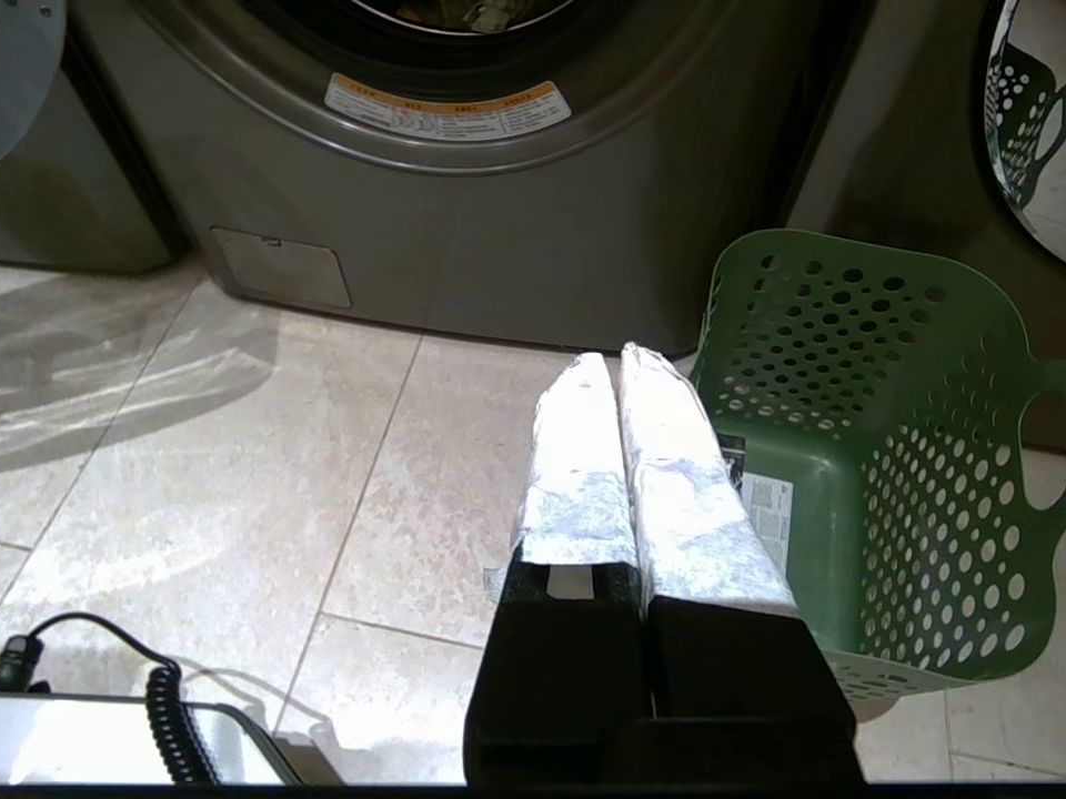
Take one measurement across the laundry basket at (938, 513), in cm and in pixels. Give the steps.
Actual span ~ 39.3 cm
Edge pixels: (830, 236), (1002, 677)
Span in pixels = sqrt((1002 - 830)**2 + (677 - 236)**2) = 473 px
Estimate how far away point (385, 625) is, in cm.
77.6
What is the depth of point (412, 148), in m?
0.727
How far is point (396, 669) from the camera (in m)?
0.752
